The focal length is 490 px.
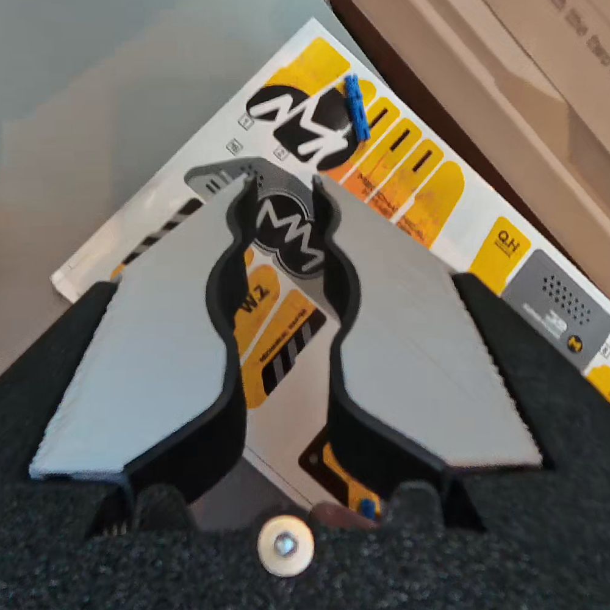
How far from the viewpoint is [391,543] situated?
0.057 meters

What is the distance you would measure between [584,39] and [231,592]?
10.7 cm

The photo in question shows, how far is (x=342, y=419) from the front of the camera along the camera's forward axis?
0.077 metres

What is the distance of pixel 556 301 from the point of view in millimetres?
186

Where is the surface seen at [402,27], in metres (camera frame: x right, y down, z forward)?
(0.020, -0.057, 0.094)

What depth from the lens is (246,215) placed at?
119 mm

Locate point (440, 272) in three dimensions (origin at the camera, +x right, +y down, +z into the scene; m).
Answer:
(0.027, -0.007, 0.099)

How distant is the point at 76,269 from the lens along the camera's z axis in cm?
15.6

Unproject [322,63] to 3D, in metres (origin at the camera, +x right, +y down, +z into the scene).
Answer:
(0.006, -0.088, 0.166)

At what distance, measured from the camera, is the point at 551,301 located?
0.608ft

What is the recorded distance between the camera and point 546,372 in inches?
3.16

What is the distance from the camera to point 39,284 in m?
0.155

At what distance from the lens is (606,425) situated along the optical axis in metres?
0.074
